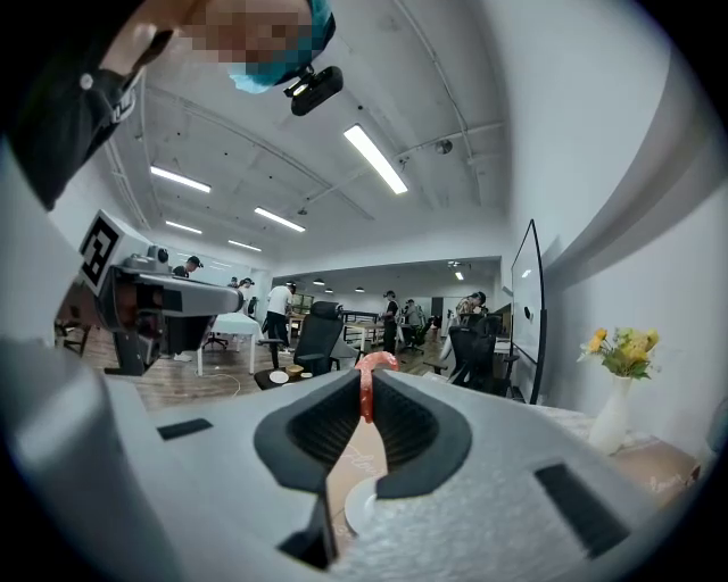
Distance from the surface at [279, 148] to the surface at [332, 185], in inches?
About 48.3 in.

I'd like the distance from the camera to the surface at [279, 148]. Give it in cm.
Roughly 215.7 cm from the viewpoint.

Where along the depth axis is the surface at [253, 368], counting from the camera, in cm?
Its depth is about 207.5 cm.

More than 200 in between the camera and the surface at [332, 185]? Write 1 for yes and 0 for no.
0

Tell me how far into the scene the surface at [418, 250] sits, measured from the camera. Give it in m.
Close to 3.280 m.

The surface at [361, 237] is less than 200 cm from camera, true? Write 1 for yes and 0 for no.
0

